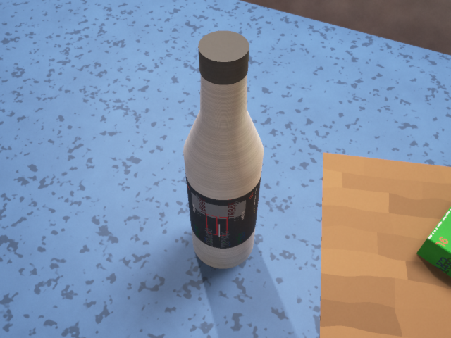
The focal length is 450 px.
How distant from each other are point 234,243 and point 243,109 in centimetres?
14.4

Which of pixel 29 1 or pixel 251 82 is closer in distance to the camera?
pixel 251 82

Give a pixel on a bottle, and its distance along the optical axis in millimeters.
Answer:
[223, 155], 307 millimeters

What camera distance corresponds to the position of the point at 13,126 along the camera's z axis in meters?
0.540

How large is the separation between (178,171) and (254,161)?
191mm

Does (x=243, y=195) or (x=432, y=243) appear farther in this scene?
(x=432, y=243)

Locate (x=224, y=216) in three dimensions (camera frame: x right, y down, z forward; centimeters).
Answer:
(-0.1, 3.7, 35.4)

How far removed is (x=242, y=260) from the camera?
1.400ft

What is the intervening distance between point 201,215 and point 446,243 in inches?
8.90

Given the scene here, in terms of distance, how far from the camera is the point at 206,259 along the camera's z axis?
42.2cm

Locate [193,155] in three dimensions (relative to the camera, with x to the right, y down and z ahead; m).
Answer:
(-0.023, -0.010, 0.319)

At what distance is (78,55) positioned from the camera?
0.623 metres

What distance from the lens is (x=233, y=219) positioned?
360 mm

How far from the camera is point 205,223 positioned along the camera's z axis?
1.213ft

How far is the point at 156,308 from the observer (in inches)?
15.86

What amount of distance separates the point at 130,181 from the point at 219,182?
0.197 meters

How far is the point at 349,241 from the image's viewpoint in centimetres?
44.5

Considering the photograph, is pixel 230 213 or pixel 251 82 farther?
pixel 251 82
